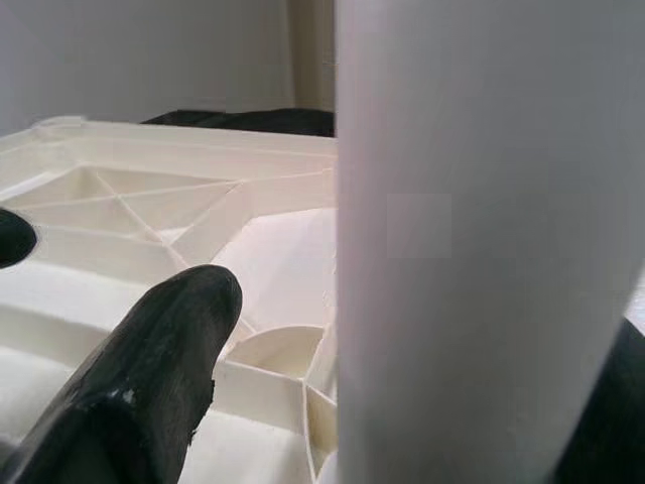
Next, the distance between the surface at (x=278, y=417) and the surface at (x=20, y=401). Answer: Close to 10.8 centimetres.
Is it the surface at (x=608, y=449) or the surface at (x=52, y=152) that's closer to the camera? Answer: The surface at (x=608, y=449).
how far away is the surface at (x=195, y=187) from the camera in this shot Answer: 32.1 centimetres from the camera.
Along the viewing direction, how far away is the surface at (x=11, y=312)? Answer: It's 17.6 centimetres away.
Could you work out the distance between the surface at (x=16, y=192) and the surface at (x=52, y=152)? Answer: Estimated: 10.0 centimetres.
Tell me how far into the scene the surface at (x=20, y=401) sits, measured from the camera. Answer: Estimated at 16.2 centimetres.
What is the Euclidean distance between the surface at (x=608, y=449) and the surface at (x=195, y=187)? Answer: Straight line: 30.8 centimetres.
